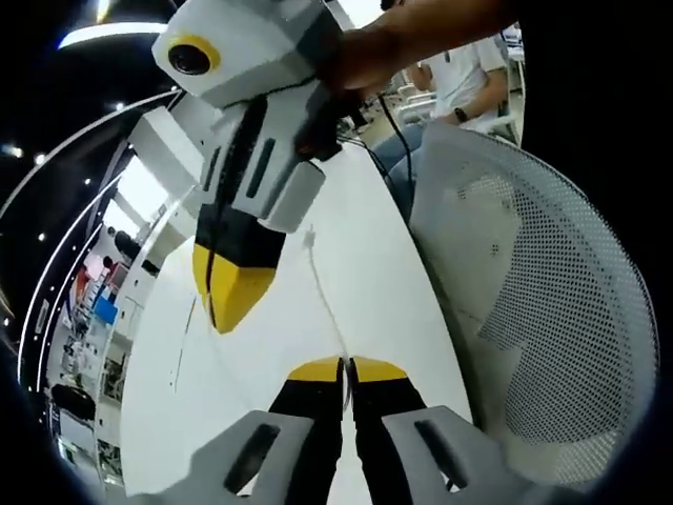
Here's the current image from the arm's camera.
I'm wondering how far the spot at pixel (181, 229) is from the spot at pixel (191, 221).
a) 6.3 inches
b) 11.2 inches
b)
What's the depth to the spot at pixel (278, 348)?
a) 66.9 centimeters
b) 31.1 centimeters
b)
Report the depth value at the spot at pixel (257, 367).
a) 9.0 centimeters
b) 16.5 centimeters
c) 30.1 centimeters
c)
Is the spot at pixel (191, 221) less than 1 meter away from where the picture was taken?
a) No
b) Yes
a)
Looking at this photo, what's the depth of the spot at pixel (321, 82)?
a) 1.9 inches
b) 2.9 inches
b)
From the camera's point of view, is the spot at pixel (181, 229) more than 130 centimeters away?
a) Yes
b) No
a)
